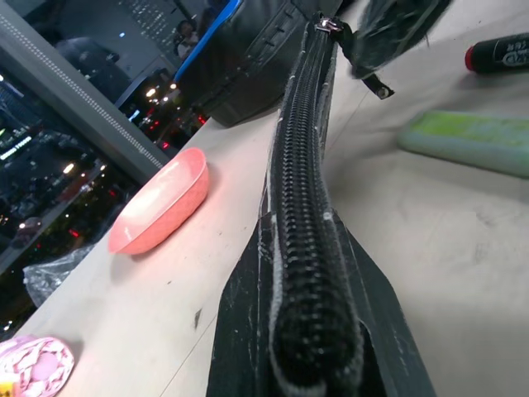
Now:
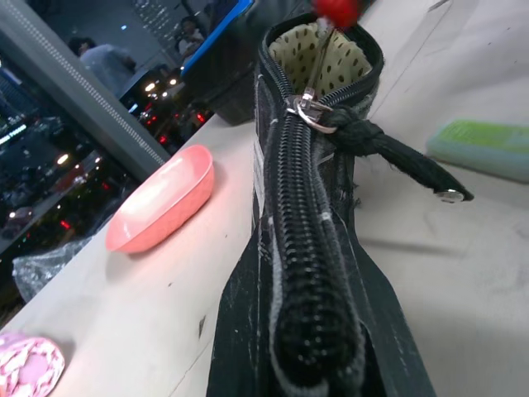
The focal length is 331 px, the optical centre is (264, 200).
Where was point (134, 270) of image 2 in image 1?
[136, 271]
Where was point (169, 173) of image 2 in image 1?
[167, 176]
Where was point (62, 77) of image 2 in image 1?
[61, 88]
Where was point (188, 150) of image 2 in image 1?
[184, 153]
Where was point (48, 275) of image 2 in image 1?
[58, 281]
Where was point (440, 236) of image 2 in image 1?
[409, 222]
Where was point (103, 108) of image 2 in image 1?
[103, 117]
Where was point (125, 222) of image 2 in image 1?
[126, 225]
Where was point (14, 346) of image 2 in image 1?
[26, 345]
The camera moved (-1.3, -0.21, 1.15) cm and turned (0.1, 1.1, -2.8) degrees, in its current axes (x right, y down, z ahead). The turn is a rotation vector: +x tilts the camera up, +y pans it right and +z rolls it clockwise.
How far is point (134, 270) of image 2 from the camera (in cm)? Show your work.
Match in image 1: (136, 271)
Lens distortion: small
Corrected for the turn = (136, 271) rotated by (-0.1, -1.1, 2.8) degrees = (125, 266)
Shift in x = 125 − 134 = -9 px, too small to triangulate
Estimated depth ≈ 33.7 cm
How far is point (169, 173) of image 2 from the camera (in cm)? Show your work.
Match in image 1: (167, 176)
Lens distortion: small
Corrected for the turn = (167, 176) rotated by (-0.1, -1.1, 2.8) degrees = (161, 172)
Shift in x = 161 − 169 = -8 px, too small to triangulate
Estimated depth ≈ 42.6 cm
